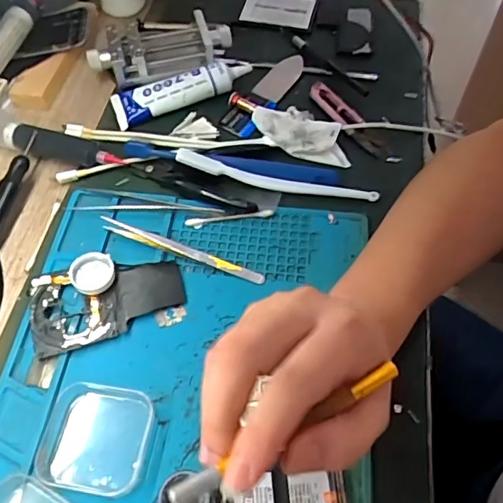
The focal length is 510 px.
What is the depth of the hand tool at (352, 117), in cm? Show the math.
Edges: (313, 84), (396, 164)
True span across the line of sight: about 10.5 cm
Span in the image = sqrt((396 - 313)^2 + (164 - 84)^2) = 115 px
Depth = focal length * true span / span in the image = 510 * 10.5 / 115 = 46.6 cm
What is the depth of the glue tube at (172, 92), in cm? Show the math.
Edges: (115, 114), (249, 63)
True span across the line of sight: about 13.8 cm
Span in the image = sqrt((249 - 115)^2 + (114 - 63)^2) = 143 px
Depth = focal length * true span / span in the image = 510 * 13.8 / 143 = 49.2 cm
